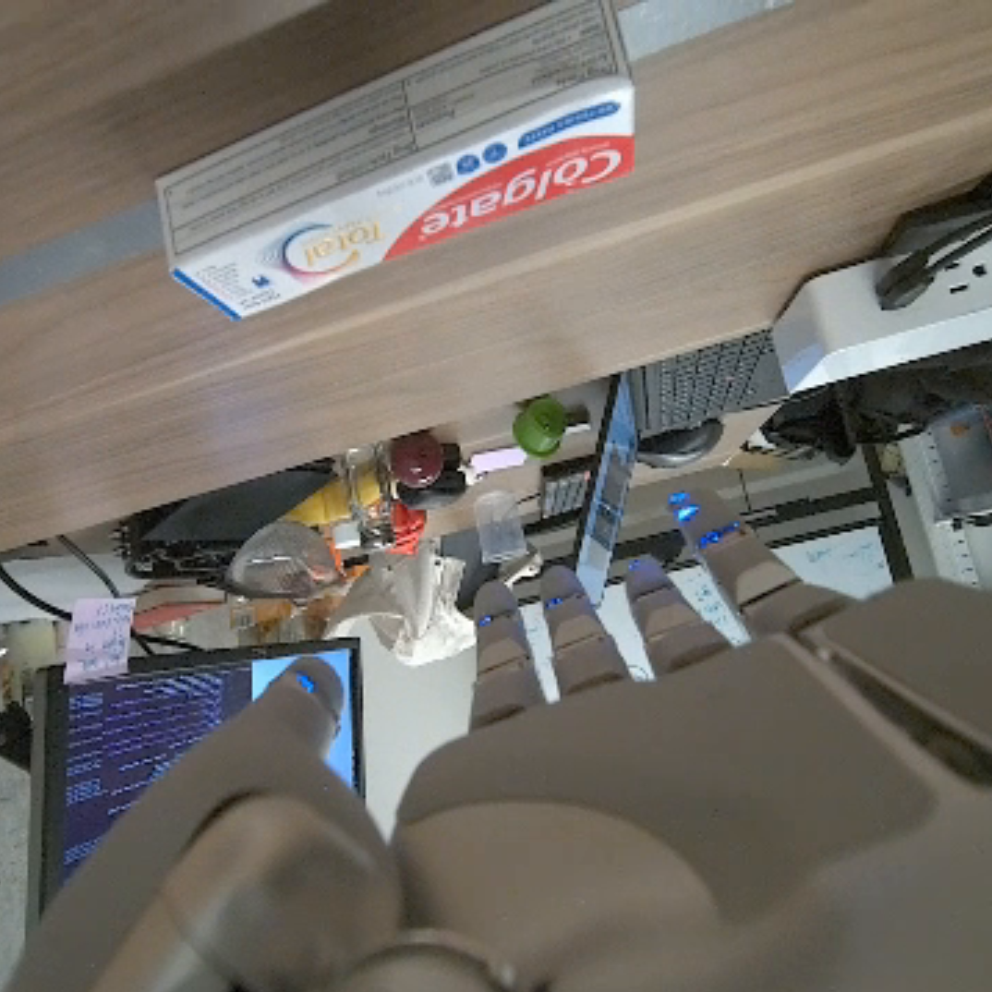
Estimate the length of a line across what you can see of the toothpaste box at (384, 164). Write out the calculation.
Real size ≈ 14.0 cm
Endpoints: (166, 247), (628, 73)
Apparent size = √((628 − 166)² + (247 − 73)²) = 494 px
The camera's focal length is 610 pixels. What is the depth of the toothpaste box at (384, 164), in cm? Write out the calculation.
Depth = focal length × real size / apparent size = 610 × 14.0 / 494 = 17.3 cm
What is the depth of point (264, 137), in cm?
18.2
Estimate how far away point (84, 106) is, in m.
0.164
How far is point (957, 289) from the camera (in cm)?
34.2
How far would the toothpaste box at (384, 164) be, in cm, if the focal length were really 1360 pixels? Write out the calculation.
Depth = focal length × real size / apparent size = 1360 × 14.0 / 494 = 38.5 cm
